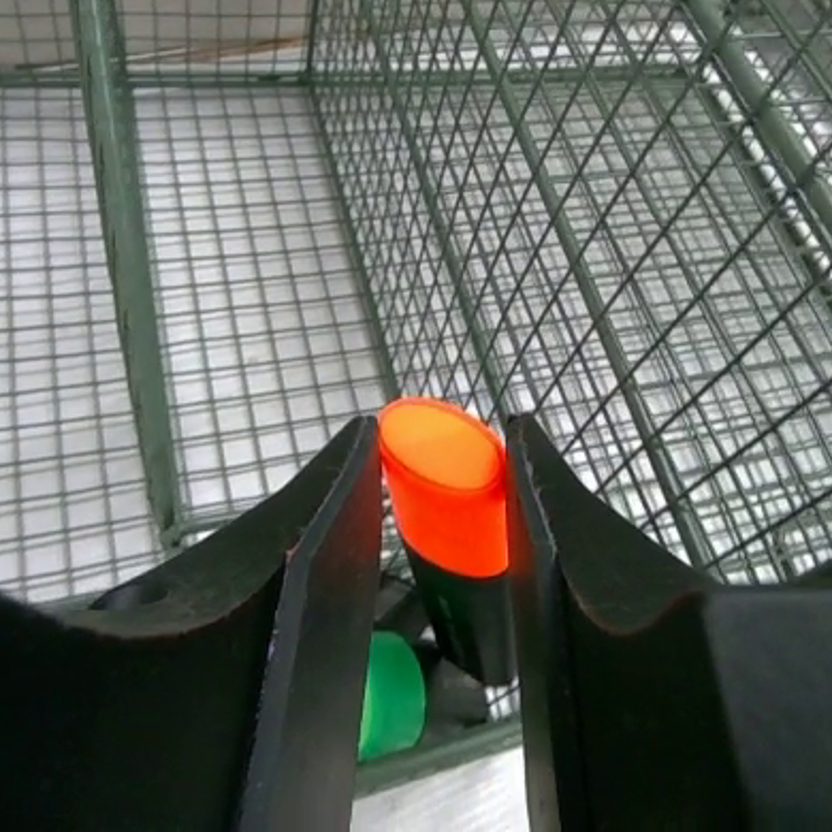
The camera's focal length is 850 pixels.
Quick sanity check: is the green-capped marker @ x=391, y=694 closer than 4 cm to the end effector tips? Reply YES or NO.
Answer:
NO
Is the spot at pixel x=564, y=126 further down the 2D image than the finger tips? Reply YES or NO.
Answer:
NO.
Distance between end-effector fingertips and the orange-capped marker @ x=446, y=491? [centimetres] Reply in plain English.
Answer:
The orange-capped marker @ x=446, y=491 lies roughly 1.6 cm from the fingertips.
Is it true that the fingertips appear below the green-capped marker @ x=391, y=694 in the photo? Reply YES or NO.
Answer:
NO.
